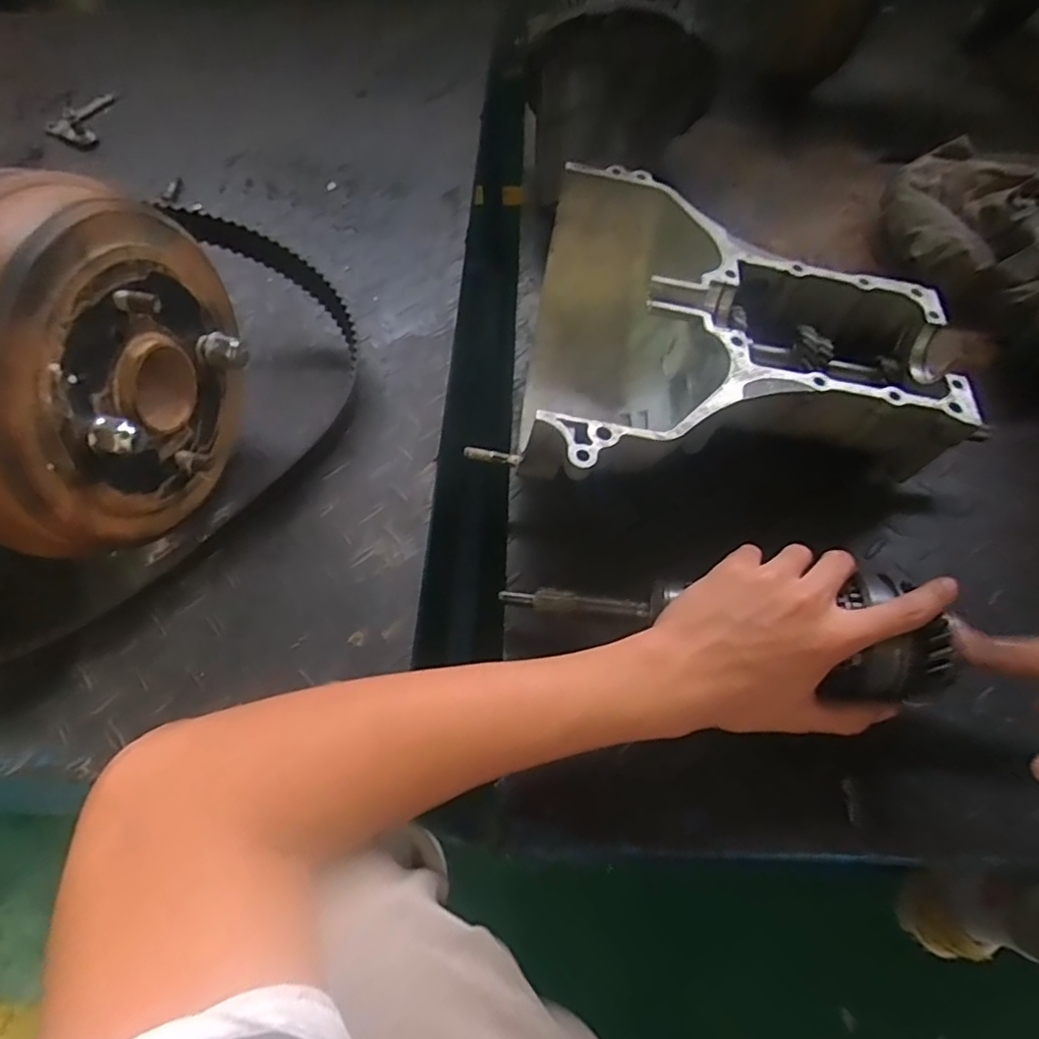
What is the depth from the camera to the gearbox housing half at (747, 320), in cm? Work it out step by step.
Edges: (466, 450), (952, 447)
Physical span across the line of sight ~ 37.5 cm
Apparent span = sqrt((952 - 466)**2 + (450 - 447)**2) = 486 px
Focal length ~ 620 px
Depth = focal length * physical span / apparent span = 620 * 37.5 / 486 = 47.8 cm
